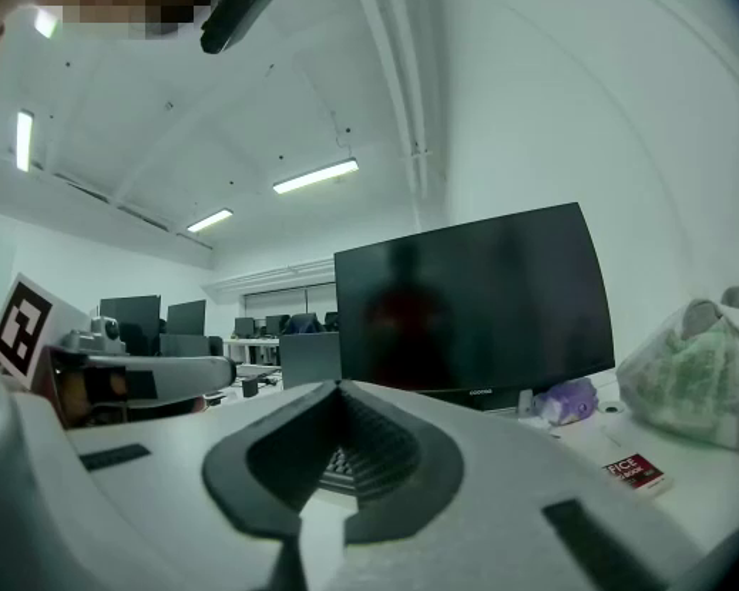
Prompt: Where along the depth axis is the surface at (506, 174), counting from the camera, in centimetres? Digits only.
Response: 102.0

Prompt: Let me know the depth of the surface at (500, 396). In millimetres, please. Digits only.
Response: 485

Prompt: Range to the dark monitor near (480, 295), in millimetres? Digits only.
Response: 428

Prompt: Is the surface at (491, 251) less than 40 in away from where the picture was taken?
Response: yes

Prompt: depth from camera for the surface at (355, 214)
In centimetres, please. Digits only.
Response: 368.9

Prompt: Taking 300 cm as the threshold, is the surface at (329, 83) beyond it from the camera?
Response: no

